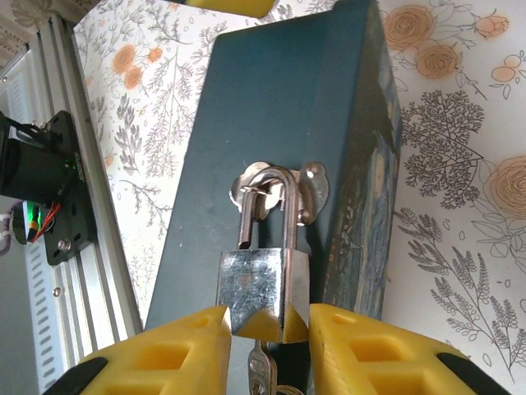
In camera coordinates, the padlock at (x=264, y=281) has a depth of 10 centimetres.
